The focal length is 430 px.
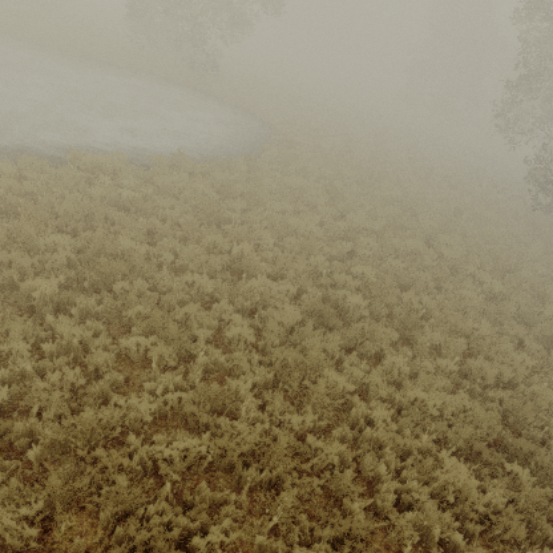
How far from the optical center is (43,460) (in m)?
5.00

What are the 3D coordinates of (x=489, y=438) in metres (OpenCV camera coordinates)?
(3.57, 2.69, 6.50)

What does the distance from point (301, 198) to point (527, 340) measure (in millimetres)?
8480

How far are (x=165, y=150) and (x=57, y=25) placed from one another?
1873cm

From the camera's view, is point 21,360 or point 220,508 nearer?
point 220,508

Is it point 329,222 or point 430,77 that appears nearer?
point 329,222

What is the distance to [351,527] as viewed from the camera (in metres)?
4.93

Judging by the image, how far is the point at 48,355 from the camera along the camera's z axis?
6.33 m

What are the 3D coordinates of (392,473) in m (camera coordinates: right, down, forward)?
(1.71, 2.90, 5.80)

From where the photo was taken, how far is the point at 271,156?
56.7 ft

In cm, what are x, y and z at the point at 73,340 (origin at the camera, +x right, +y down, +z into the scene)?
(-287, 96, 640)

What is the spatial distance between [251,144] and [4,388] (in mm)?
17054

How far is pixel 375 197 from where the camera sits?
16.7 m

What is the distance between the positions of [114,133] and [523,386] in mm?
15444

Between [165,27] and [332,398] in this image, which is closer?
[332,398]

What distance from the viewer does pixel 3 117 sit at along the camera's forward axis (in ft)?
48.8

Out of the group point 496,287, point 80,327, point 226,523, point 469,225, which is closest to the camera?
point 226,523

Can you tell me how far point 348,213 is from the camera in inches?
600

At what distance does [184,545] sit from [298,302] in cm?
511

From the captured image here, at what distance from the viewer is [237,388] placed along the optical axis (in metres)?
6.57

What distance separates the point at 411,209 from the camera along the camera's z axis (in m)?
17.3

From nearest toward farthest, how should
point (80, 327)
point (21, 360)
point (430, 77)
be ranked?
point (21, 360) → point (80, 327) → point (430, 77)
